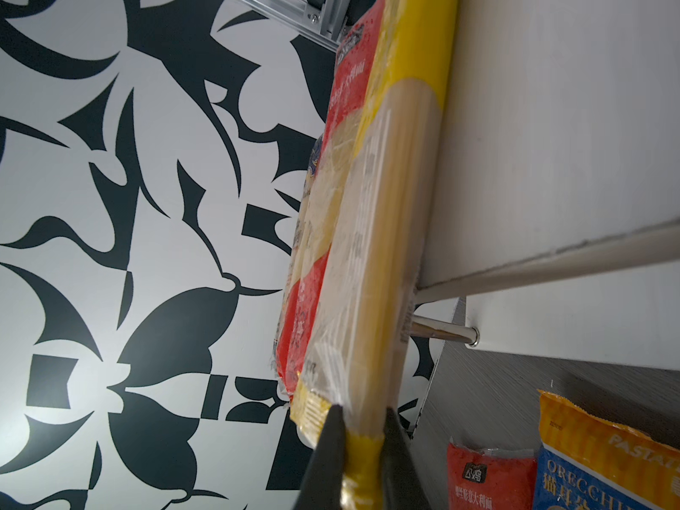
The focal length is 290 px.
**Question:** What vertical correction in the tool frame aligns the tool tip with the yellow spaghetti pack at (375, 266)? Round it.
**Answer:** 5 cm up

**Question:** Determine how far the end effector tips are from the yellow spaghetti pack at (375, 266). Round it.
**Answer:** 5 cm

